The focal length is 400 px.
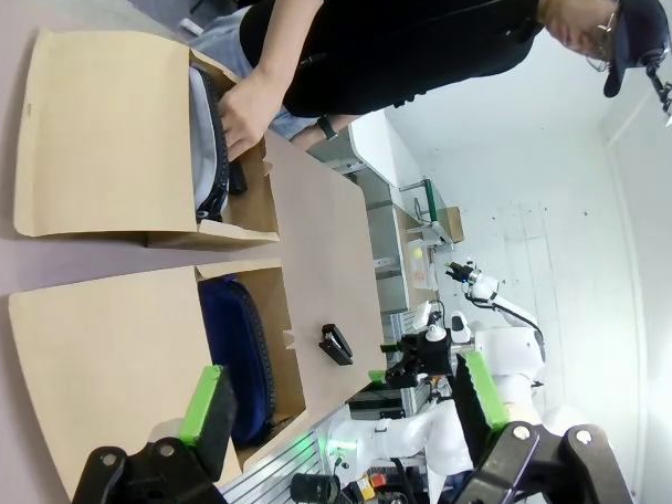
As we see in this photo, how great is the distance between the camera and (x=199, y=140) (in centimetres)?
44.8

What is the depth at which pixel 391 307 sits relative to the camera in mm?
2212

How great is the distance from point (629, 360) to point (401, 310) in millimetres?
2007

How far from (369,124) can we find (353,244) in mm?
762

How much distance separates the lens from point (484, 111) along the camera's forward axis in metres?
2.698

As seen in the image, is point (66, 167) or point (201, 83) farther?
point (201, 83)

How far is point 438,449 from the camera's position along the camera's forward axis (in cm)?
90.8

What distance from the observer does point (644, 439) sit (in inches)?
90.31

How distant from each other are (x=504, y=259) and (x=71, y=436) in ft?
10.156

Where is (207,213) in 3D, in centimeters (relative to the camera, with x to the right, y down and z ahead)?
(-15.0, -4.5, 45.0)

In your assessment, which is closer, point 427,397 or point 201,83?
point 201,83

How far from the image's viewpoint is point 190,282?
1.310ft

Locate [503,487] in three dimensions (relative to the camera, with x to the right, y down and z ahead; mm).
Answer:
(37, 52, 72)

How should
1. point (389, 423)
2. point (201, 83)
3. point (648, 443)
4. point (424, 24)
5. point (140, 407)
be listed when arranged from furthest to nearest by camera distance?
point (648, 443), point (389, 423), point (424, 24), point (201, 83), point (140, 407)

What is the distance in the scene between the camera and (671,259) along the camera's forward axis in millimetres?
2079

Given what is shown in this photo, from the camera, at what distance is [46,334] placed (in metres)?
0.274

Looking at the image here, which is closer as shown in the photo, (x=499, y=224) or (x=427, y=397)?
(x=427, y=397)

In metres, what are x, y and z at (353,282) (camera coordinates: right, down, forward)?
(0.046, 0.081, 1.063)

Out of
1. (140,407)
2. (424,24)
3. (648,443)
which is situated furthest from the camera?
(648,443)

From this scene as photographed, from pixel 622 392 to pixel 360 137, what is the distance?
2.845 meters

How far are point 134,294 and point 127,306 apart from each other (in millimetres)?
13

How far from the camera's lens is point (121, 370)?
32.1 centimetres

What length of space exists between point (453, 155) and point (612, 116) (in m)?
1.422
